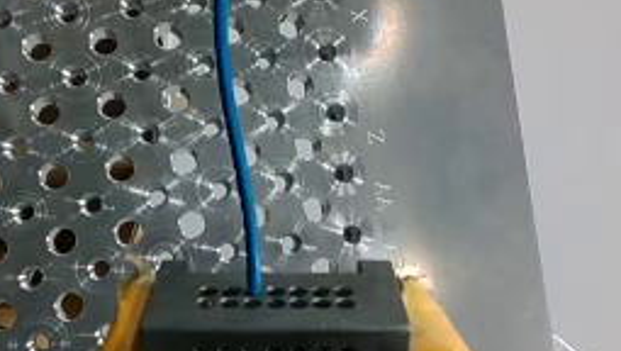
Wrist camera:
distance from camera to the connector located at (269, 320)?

Looks like 0.110 m.

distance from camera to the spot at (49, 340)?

Looks like 0.215 m.

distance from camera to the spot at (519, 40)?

Looks like 0.269 m.

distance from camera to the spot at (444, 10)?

Looks like 0.250 m.

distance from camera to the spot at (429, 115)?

Looks like 0.245 m.

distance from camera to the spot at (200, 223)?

Looks like 0.227 m.

